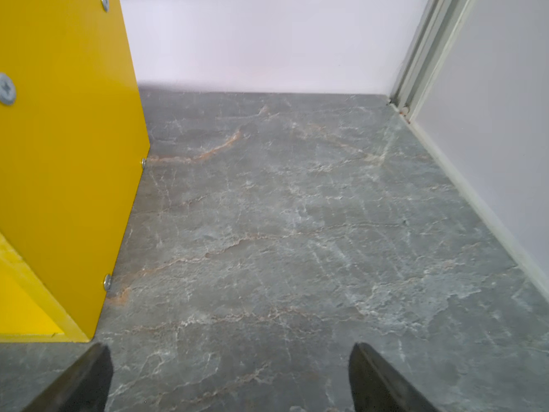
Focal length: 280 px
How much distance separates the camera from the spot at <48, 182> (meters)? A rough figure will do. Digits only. 0.11
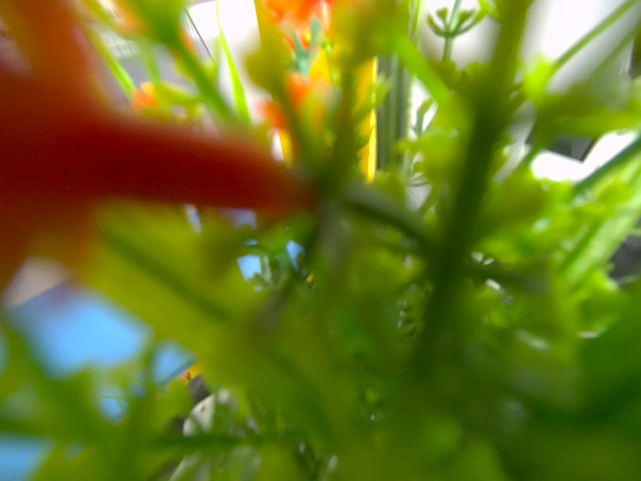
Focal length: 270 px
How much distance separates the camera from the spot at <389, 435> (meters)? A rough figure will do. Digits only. 0.07
